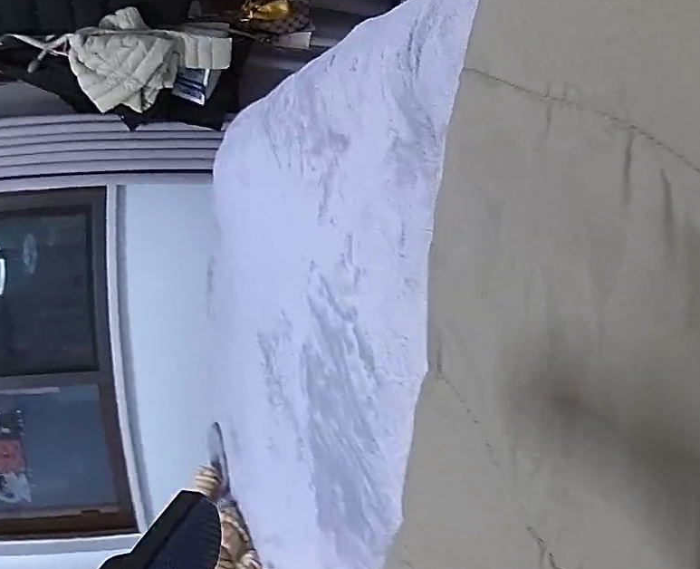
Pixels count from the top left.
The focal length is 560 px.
What depth would a depth sensor at the camera report for pixel x=169, y=189, in m? 1.77
For the log: distance between pixel x=563, y=404 and pixel x=436, y=500, in m? 0.09
How much further from the camera does pixel x=153, y=493 appear to be than pixel x=563, y=404, in m? 1.85
Which is the more faraway one, pixel x=234, y=167 or pixel x=127, y=210? pixel x=127, y=210
Find the depth of pixel x=436, y=500. I need it in m. 0.18
Please tell me the depth of pixel x=71, y=366 as seen from the camera. I need it in m. 1.89
From pixel x=127, y=210, how far is pixel x=234, y=167, in m? 1.19
